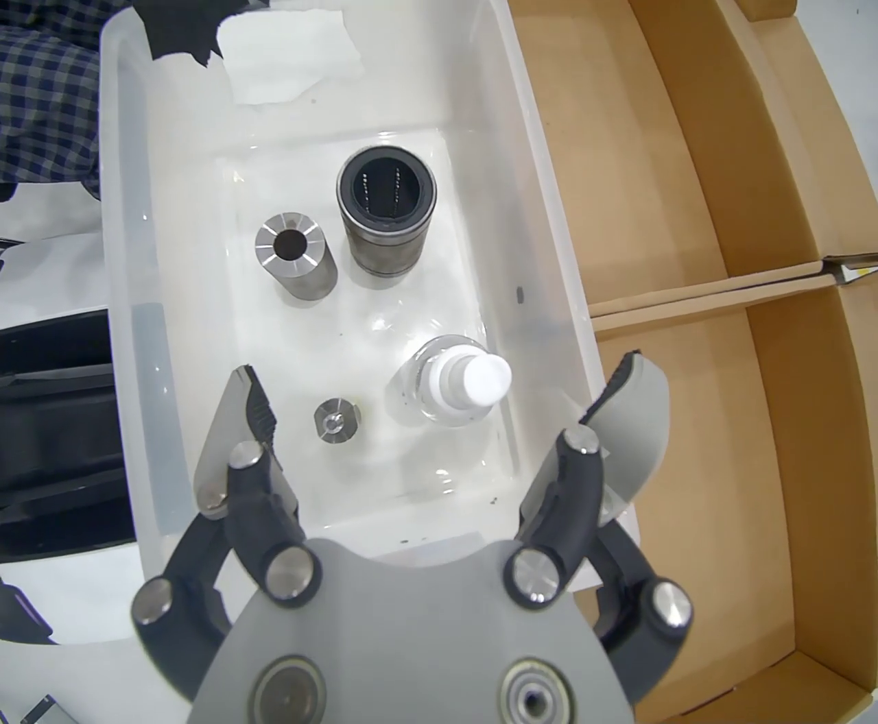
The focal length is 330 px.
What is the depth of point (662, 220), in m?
0.261
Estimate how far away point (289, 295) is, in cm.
22.6
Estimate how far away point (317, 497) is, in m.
0.216
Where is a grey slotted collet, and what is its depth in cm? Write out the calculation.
Pixel: (295, 256)
Endpoints: (275, 278), (322, 231)
Apparent size = sqrt((322 - 275)**2 + (278 - 231)**2) = 66 px
Actual size ~ 3.6 cm
Depth = focal length * actual size / apparent size = 330 * 3.6 / 66 = 18.0 cm
